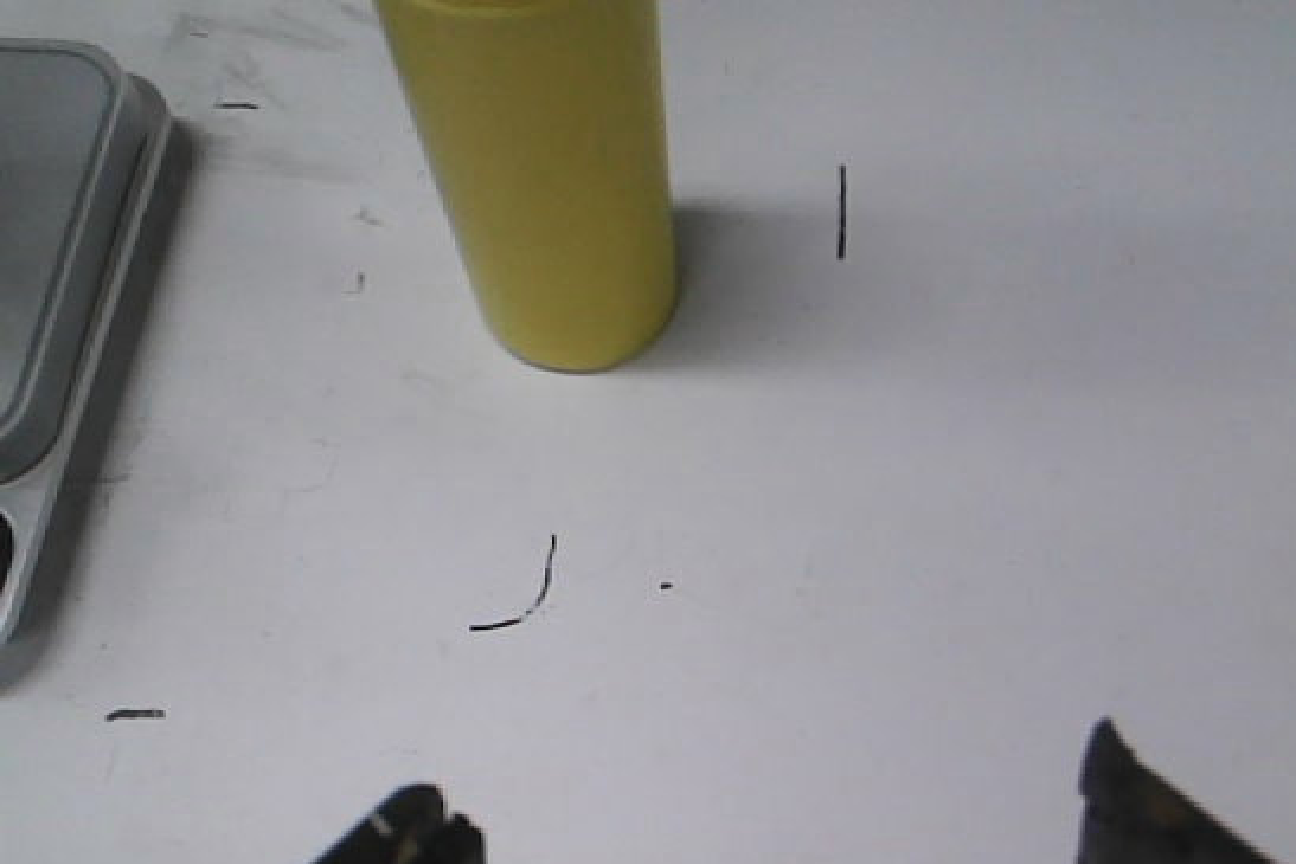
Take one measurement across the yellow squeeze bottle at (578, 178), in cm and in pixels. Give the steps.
Physical size ≈ 5.8 cm
Edge pixels: (438, 189), (667, 172)
Apparent size = √((667 − 438)² + (189 − 172)²) = 230 px
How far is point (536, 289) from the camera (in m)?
0.329
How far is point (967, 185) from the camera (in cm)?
40.0
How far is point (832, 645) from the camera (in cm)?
33.3
